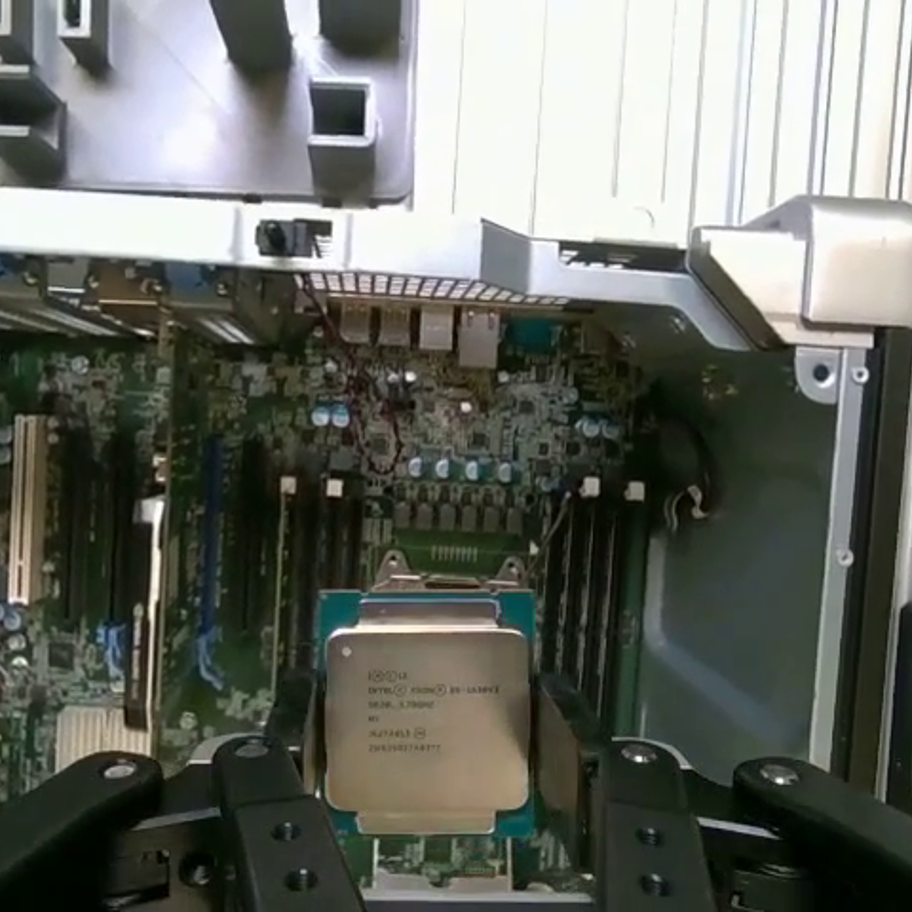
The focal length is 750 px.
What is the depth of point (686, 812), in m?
0.092
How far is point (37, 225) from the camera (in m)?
0.197
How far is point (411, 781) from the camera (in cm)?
15.1
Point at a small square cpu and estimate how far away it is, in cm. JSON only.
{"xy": [426, 703], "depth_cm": 15.0}
